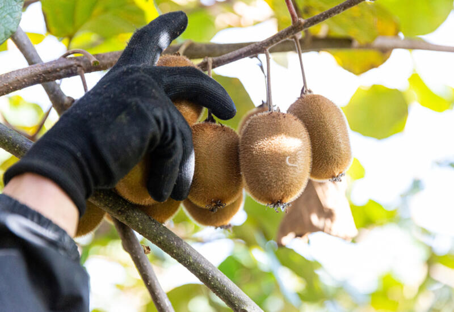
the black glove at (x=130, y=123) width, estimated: 10.6 centimetres
